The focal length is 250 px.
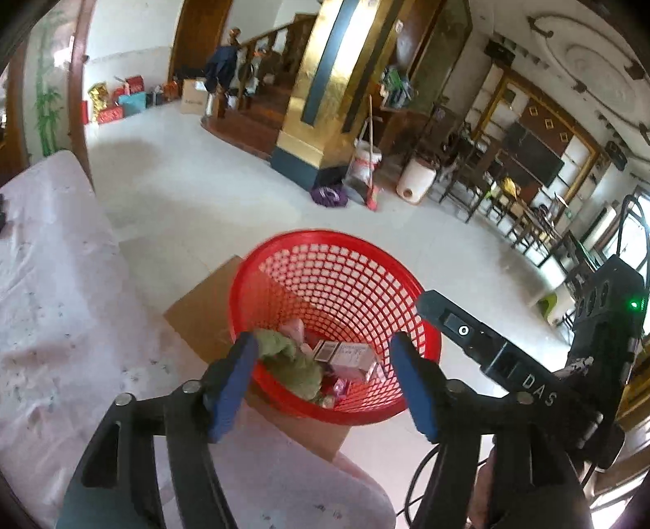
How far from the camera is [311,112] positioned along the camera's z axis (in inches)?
61.34

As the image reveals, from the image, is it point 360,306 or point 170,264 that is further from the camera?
point 170,264

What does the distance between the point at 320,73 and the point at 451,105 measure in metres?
3.628

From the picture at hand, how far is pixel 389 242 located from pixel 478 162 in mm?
1629

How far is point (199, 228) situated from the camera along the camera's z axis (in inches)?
52.87

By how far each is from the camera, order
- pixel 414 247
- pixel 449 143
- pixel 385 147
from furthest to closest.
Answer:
pixel 449 143 → pixel 385 147 → pixel 414 247

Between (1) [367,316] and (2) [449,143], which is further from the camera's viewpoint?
(2) [449,143]

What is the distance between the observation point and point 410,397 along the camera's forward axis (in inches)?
3.23

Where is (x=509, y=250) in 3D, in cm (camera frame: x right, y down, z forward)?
(232.4, -19.2, 257.3)

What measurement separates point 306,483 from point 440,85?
474.7 cm

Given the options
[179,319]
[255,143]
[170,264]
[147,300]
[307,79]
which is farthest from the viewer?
[255,143]

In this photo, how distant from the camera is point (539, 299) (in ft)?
6.940

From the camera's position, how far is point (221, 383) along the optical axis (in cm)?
7.6

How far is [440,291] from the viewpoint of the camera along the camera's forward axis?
5.253 ft

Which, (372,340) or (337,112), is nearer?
(372,340)

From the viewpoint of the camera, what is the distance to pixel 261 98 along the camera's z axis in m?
2.389

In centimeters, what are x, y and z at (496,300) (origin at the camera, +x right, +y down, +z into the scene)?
(145.4, 29.6, 177.1)

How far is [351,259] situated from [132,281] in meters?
0.252

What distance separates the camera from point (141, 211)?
1287 mm

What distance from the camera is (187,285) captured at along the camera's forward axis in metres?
1.081

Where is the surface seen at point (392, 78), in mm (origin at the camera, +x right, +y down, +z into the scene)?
(527, -1464, 1542)

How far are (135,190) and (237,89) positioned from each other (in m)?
1.811

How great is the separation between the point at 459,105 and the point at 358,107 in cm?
341.6
